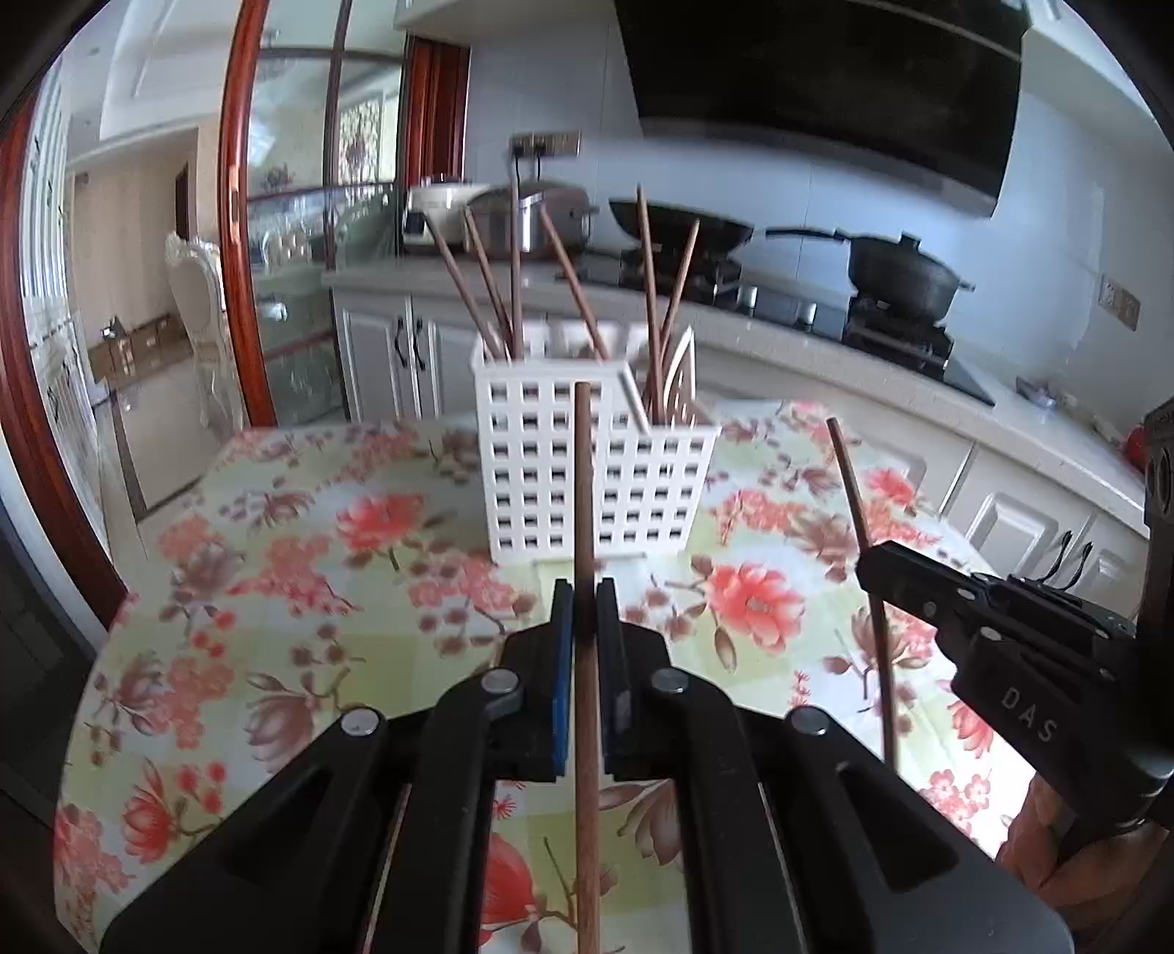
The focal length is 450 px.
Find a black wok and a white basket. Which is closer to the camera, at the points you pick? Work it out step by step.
Black wok: pixel (670, 223), depth ≈ 73.2 cm
White basket: pixel (650, 472), depth ≈ 28.2 cm
Compare the depths: 28.2 < 73.2
Closer to the camera: white basket
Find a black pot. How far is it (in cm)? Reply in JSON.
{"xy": [894, 273], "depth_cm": 58.7}
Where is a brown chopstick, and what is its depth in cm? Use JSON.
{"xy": [577, 293], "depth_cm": 27.1}
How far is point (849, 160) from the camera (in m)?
0.70
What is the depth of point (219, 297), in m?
1.44
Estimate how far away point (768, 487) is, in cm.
41.9
